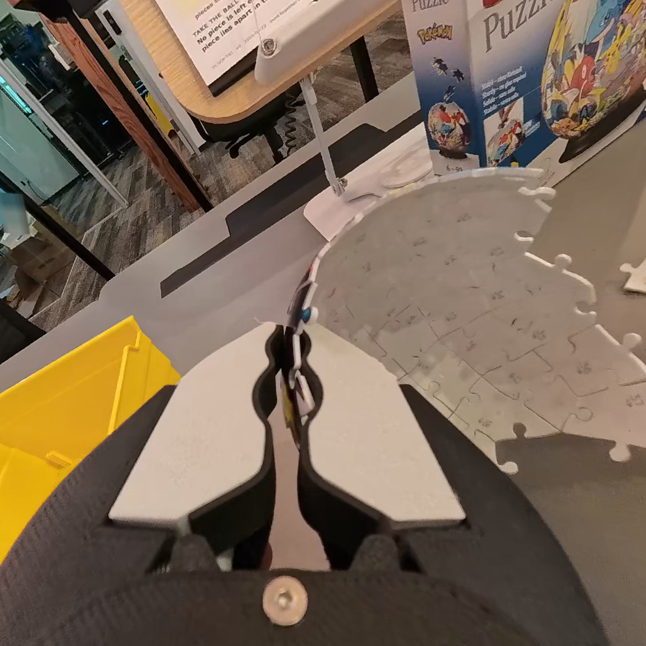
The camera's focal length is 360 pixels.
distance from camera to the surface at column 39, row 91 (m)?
Its depth is about 4.607 m.
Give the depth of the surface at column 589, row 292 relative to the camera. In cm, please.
Around 15.1 cm.
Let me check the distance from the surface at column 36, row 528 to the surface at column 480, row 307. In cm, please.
Looks like 18.2 cm.
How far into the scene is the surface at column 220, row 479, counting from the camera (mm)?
Roughly 65 mm from the viewpoint.
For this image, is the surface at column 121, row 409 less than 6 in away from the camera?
no
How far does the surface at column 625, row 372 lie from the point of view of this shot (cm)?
It's roughly 14.4 cm from the lens.
